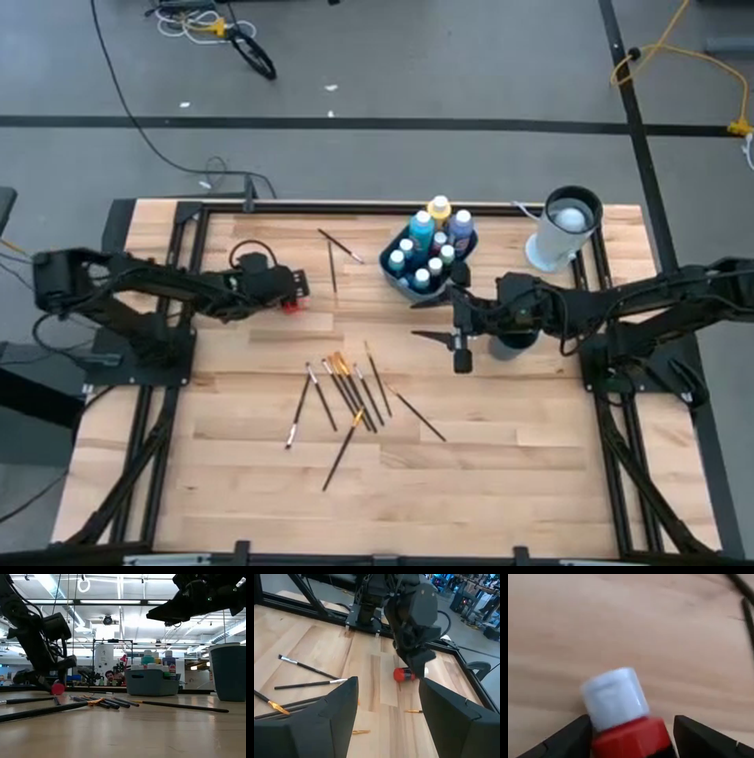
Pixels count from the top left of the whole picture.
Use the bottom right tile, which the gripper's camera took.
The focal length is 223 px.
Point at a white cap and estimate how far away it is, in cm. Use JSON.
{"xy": [611, 697], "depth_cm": 9.6}
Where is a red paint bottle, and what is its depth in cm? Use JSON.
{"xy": [629, 742], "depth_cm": 9.0}
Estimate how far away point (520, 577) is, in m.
0.12
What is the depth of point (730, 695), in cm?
15.1
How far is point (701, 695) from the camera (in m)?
0.14
